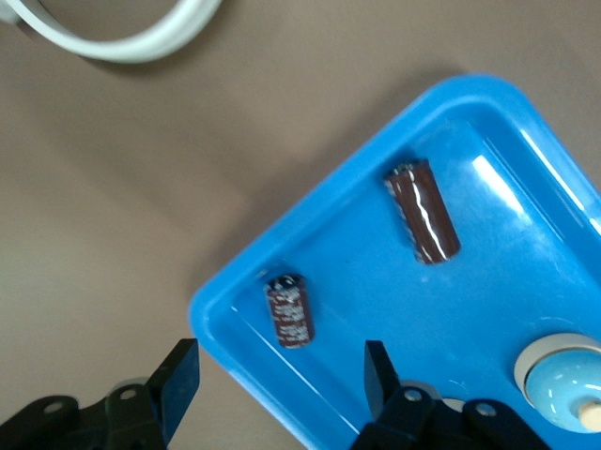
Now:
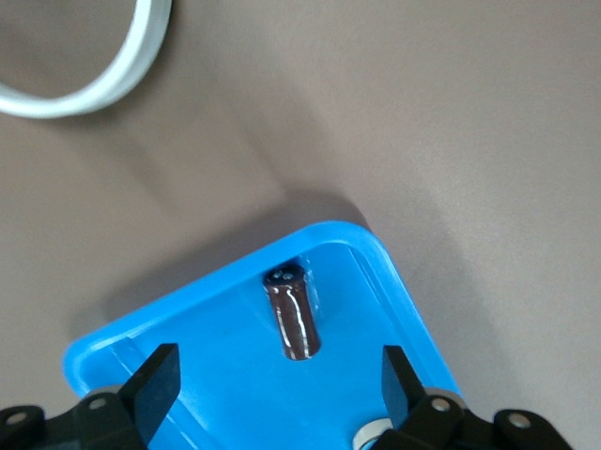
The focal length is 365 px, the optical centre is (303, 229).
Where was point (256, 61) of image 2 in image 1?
out of view
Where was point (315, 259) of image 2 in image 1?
[433, 149]
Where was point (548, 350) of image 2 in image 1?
out of view
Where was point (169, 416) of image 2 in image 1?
[300, 372]
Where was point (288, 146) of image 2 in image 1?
[381, 25]
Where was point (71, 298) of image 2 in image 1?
[185, 258]
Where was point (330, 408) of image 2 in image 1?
[478, 332]
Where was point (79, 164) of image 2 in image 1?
[174, 109]
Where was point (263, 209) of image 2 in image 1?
[365, 106]
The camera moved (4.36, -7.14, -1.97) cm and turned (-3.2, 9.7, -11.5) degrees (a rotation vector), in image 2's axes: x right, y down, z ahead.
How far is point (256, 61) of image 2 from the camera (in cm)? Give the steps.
In image 1: out of view, so can't triangulate
Depth by eye ≈ 21.6 cm
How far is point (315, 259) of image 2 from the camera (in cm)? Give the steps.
In image 1: (433, 149)
Lens distortion: small
Corrected for the turn = (433, 149) rotated by (3.2, -9.7, 11.5) degrees = (383, 152)
Disparity in y = 152 - 259 = -107 px
Pixels from centre = 152 - 229 = -77 px
Depth = (focal length × move down - pixels from centre × move ahead) / disparity = (365 × (-7.14) - (-77) × (-1.97)) / (-107) = (-2606.1 - 151.69) / (-107) = -2757.79 / (-107) = 25.8 cm
